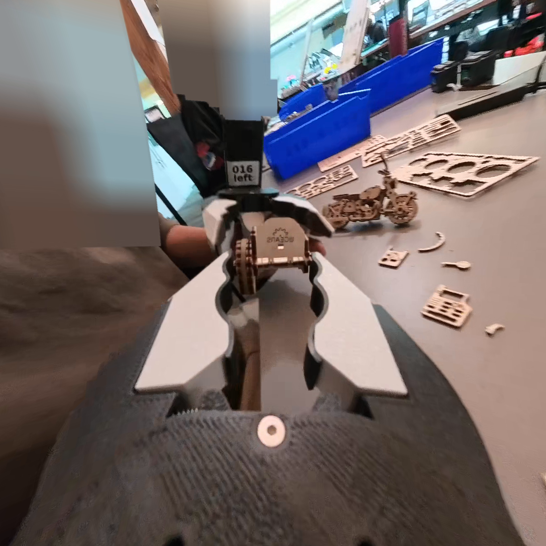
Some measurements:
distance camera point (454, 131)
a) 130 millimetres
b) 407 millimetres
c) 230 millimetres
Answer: b
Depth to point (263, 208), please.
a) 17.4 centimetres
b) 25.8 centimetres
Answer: b
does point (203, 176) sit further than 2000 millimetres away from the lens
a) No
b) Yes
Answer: a
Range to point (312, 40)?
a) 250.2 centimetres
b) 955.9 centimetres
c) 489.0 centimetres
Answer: c
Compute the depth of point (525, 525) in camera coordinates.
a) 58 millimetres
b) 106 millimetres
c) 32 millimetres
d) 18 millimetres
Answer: b
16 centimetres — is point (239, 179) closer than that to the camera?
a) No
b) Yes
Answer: a
